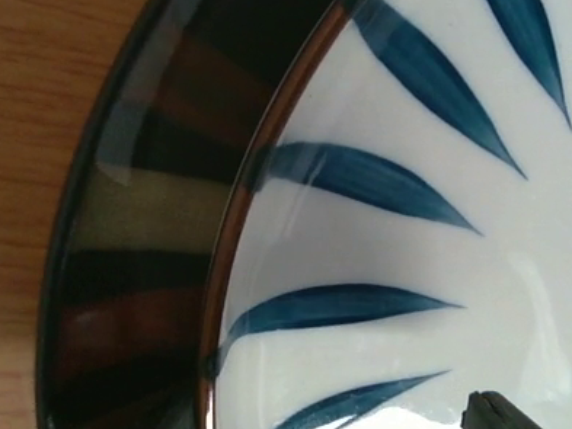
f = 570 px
Where along the depth axis is pixel (291, 96), counting from the camera, in m? Roughly is fine.
Answer:
0.09 m
At what distance from the camera does pixel (507, 234) appear, in m? Roughly is fine.
Answer:
0.12 m
depth from camera for pixel (80, 313)
I need it in m. Roughly is fine.
Answer:
0.08 m
Tell me how far into the scene pixel (140, 367) sits, measured from the camera. I need it in m. Roughly is fine.
Answer:
0.09 m
